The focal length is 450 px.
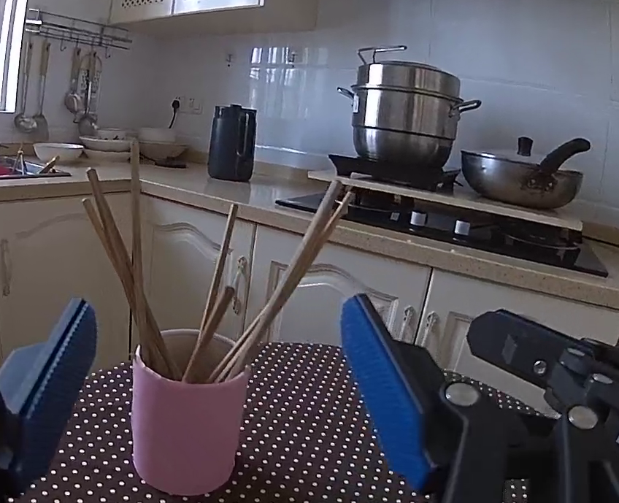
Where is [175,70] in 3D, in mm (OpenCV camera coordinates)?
(-556, -769, 1746)

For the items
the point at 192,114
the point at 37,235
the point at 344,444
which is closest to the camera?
the point at 344,444

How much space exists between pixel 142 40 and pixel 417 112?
49.56 inches

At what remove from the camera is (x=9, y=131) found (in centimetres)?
123.6

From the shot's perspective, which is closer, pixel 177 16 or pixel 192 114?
pixel 177 16

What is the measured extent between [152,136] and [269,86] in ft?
1.592

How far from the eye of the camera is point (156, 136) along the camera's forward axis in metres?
1.613

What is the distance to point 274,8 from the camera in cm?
121.1

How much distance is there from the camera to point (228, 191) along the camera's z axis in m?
1.127

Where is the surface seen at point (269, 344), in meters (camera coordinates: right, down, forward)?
(-0.047, 0.119, 0.564)

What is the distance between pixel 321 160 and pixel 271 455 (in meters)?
1.265

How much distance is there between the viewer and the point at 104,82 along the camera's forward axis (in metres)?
1.532

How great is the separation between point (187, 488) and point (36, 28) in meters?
1.559

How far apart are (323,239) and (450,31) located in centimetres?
121.1

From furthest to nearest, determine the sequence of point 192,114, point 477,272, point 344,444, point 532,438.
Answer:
point 192,114 → point 477,272 → point 344,444 → point 532,438

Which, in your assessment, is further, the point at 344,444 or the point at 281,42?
the point at 281,42

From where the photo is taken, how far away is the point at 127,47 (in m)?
1.578

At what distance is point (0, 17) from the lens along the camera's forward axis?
1145 millimetres

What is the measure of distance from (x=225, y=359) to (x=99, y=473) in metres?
0.138

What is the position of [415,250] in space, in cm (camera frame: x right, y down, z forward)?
(20.0, 0.2, 83.4)

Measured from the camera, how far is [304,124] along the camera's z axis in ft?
5.048

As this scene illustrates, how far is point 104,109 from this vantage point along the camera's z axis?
1.569 meters
